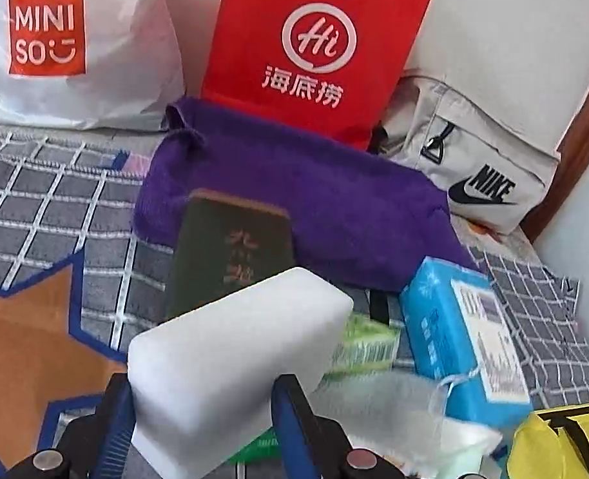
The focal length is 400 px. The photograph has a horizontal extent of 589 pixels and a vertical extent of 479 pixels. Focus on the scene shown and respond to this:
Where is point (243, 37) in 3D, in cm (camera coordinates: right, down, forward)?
(-4.6, -22.9, 40.5)

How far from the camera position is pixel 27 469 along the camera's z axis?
5.5 cm

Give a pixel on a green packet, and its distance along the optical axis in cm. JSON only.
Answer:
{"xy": [365, 346], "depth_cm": 25.5}

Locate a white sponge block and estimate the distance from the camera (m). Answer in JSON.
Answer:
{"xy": [234, 358], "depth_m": 0.108}

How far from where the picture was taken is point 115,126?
385 millimetres

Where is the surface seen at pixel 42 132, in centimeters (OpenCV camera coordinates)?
(-26.3, -12.5, 35.6)

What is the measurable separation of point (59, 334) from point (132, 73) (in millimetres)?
266

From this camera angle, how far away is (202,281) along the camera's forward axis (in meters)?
0.218

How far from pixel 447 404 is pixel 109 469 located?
25.8 centimetres

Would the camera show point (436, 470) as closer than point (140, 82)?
Yes

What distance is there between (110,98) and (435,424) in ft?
1.330

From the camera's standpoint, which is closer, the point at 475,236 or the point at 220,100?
the point at 220,100

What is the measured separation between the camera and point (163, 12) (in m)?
0.349

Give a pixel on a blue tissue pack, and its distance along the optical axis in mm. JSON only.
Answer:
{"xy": [464, 346], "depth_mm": 277}

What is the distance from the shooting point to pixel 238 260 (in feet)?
0.784

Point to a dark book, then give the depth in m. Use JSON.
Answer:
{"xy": [228, 255], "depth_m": 0.239}

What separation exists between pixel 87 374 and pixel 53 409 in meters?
0.032

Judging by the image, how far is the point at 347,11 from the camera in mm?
393

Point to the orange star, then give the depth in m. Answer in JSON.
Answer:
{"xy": [4, 351], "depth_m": 0.188}

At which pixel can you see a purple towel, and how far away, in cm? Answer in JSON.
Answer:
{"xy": [307, 197], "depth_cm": 43.1}

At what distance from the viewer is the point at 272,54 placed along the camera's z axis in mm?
421

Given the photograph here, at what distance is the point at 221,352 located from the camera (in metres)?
0.107

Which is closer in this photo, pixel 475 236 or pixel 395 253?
pixel 395 253
